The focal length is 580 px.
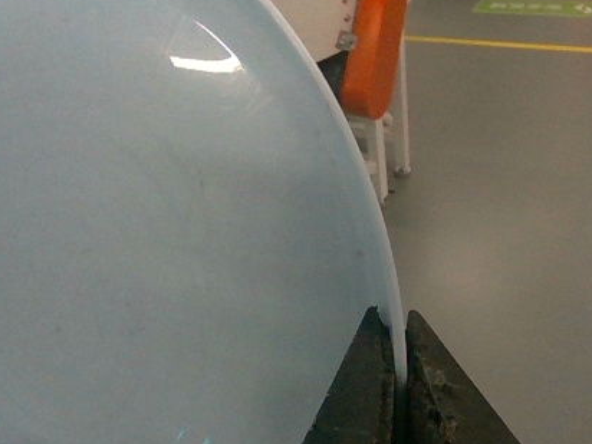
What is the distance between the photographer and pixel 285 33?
10.0 cm

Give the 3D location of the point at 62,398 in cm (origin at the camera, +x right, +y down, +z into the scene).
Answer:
(-5.6, 4.2, 14.3)

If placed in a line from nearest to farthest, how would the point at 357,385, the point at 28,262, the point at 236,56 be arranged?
the point at 357,385
the point at 236,56
the point at 28,262

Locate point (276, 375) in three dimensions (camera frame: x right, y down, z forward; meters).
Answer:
(-0.004, 0.030, 0.115)

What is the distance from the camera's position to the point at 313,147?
10.3 cm

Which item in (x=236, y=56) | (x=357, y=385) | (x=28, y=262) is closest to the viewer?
(x=357, y=385)

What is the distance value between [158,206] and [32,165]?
3.7cm

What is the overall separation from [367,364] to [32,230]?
96 millimetres

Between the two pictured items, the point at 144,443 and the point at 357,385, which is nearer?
the point at 357,385

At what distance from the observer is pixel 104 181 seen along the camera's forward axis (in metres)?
0.13

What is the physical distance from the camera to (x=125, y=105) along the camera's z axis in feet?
0.41

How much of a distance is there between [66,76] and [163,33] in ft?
0.09

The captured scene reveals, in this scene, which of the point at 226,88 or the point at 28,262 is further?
the point at 28,262

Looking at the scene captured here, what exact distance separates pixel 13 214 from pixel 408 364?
0.11 metres

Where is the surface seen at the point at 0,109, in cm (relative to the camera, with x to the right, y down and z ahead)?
(-7.0, -2.7, 14.0)

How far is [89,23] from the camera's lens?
12.6cm

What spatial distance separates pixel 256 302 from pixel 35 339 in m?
0.06

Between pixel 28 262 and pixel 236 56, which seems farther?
pixel 28 262

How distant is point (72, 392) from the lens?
141 mm

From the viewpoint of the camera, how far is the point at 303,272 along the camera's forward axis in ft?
0.36

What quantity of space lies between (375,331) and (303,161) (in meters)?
0.04

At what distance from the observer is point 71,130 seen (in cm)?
13.1

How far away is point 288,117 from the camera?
0.346 ft
